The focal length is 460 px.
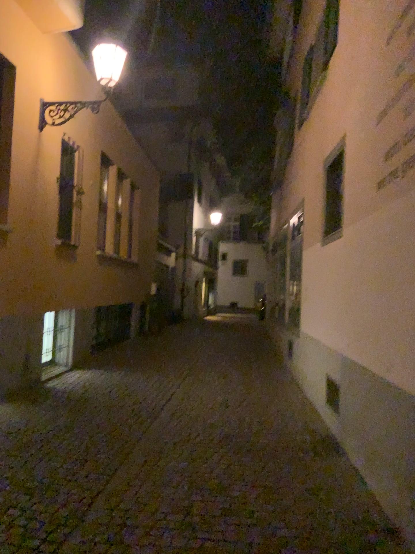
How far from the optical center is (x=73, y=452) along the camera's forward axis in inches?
161

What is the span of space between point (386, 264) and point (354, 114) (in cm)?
190

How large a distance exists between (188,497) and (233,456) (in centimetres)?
86

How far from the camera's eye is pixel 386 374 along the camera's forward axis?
3.27 m

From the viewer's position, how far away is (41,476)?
11.7 ft

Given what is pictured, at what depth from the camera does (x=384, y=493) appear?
121 inches

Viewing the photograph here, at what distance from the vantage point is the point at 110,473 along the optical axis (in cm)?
370

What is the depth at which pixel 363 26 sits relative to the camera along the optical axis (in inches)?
174

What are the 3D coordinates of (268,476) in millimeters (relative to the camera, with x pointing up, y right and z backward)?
(-1649, 494, -3709)

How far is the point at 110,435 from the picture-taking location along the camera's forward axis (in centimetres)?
456

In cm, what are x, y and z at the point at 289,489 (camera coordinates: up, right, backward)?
(-165, 63, -349)

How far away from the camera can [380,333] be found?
3.48m

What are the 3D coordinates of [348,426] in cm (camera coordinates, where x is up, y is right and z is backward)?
(-142, 130, -422)

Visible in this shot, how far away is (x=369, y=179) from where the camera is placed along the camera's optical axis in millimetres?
3912
